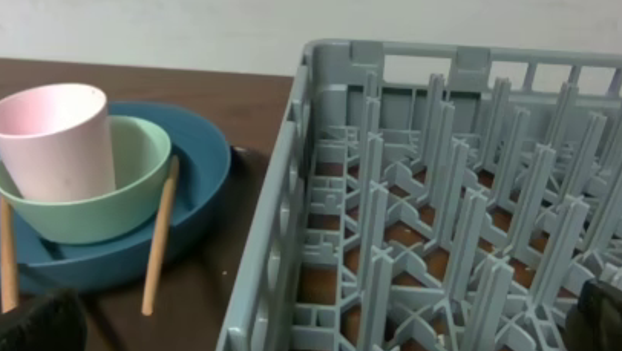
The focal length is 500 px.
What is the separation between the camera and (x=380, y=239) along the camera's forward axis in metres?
0.28

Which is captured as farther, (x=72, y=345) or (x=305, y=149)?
(x=305, y=149)

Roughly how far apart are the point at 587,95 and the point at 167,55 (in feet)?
1.55

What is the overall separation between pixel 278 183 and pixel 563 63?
1.008ft

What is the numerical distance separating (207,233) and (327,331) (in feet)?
0.43

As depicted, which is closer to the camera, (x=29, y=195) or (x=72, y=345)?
(x=72, y=345)

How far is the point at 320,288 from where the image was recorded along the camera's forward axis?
1.063 feet

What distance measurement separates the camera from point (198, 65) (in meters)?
0.62

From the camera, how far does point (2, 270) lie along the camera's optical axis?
0.26 meters

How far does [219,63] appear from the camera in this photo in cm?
61.8

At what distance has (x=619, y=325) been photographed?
0.269 feet

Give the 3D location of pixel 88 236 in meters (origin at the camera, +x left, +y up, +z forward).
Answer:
(0.148, -0.040, 0.334)

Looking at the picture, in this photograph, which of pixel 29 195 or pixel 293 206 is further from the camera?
pixel 29 195

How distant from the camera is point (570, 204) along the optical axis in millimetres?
260

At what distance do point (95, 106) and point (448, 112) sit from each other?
25.8cm

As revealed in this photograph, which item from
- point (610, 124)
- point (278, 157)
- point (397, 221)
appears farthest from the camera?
point (610, 124)

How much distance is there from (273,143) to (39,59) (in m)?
0.37

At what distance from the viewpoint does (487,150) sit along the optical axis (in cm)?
44.6

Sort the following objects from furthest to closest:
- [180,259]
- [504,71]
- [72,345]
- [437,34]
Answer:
1. [437,34]
2. [504,71]
3. [180,259]
4. [72,345]

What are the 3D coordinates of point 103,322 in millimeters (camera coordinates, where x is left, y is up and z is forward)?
(123, -87, 301)

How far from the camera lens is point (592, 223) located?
1.129 feet

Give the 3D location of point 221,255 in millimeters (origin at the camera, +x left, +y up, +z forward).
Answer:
(62, -55, 352)

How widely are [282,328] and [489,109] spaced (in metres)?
0.29
